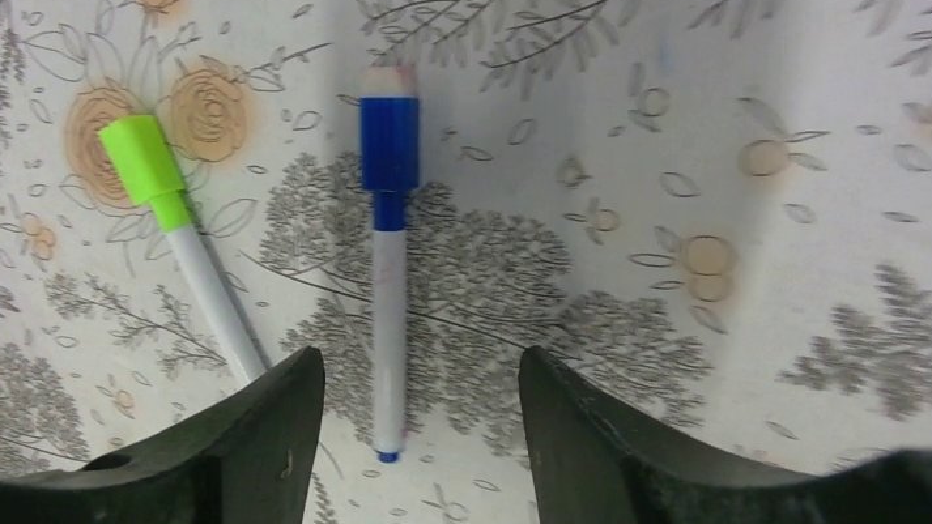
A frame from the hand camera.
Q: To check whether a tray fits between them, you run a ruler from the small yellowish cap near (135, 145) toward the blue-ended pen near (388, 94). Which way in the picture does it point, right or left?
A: right
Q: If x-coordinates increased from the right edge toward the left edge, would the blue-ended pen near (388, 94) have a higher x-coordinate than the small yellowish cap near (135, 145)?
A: no
